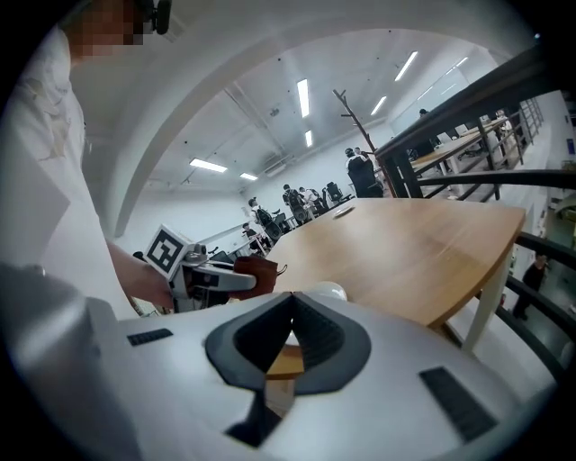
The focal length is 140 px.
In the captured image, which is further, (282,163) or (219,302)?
(282,163)

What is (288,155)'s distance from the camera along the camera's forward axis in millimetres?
5175

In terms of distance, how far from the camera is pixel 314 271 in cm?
39.1

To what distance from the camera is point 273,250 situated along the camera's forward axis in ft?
3.129

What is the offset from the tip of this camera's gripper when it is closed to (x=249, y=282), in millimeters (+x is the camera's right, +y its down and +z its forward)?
(-61, 36, 99)

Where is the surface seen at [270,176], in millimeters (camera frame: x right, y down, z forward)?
(-881, -2110, 5421)

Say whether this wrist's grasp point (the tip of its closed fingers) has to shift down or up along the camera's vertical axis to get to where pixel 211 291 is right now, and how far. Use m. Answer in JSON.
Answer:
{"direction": "down", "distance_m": 0.056}

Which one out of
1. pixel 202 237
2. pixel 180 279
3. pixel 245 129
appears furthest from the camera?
pixel 202 237

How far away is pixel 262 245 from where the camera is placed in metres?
4.725

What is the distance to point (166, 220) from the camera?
104.99 inches

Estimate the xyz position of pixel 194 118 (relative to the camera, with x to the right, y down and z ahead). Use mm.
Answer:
(-1858, -2082, 1865)

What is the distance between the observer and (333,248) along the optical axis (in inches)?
18.31

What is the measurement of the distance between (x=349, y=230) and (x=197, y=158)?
3082mm

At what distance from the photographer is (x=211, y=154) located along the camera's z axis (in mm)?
3112

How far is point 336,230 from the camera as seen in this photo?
2.133ft

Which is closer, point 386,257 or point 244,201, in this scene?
point 386,257

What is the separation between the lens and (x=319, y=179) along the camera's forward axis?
16.593 feet

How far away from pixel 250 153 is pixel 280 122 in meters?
1.445

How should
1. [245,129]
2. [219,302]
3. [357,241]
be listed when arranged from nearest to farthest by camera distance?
[219,302], [357,241], [245,129]

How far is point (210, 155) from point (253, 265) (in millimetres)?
4121

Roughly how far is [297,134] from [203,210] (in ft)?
14.099

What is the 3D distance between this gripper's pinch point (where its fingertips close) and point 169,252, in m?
0.184

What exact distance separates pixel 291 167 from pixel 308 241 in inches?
203.16

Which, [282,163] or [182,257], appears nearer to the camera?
[182,257]

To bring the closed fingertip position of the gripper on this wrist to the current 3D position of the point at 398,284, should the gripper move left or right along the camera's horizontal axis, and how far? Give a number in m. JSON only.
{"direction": "right", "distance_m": 0.184}

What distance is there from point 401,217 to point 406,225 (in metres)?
0.073

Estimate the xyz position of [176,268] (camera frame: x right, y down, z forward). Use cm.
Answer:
(-16.7, 6.1, 15.9)
